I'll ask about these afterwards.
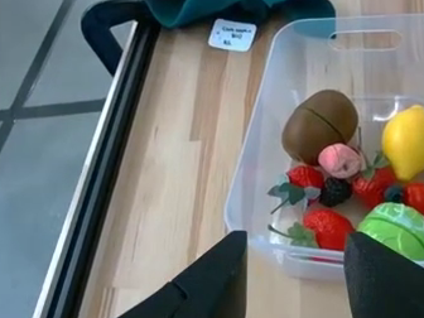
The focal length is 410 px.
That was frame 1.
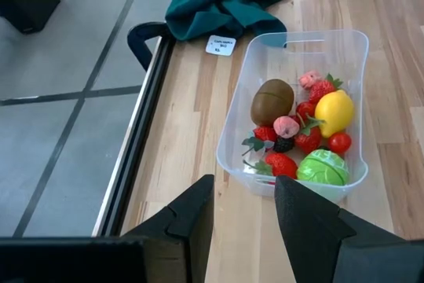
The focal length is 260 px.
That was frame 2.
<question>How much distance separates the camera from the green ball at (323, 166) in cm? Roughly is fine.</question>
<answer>24cm</answer>
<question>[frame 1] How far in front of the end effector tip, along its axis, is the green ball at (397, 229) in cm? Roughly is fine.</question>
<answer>13cm</answer>
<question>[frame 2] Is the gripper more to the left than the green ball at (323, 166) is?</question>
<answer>Yes</answer>
